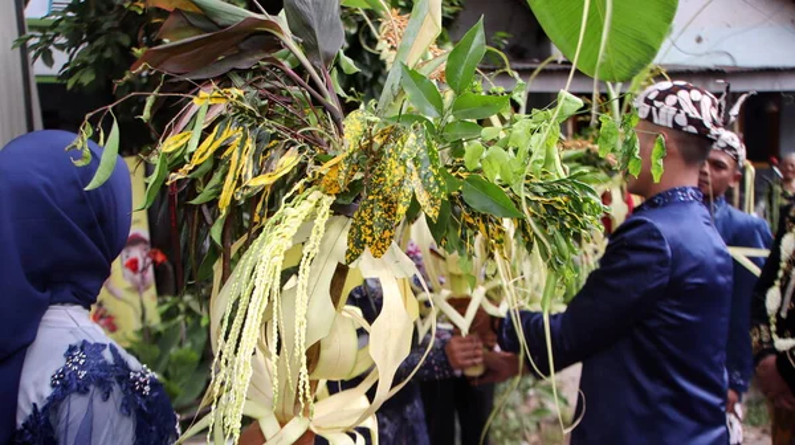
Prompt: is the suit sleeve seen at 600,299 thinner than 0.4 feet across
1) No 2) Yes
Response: 1

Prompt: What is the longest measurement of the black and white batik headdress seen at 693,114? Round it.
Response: 1 foot

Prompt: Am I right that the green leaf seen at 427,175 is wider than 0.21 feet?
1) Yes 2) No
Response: 2

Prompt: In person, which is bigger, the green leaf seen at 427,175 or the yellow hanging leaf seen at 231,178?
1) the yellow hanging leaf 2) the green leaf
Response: 2

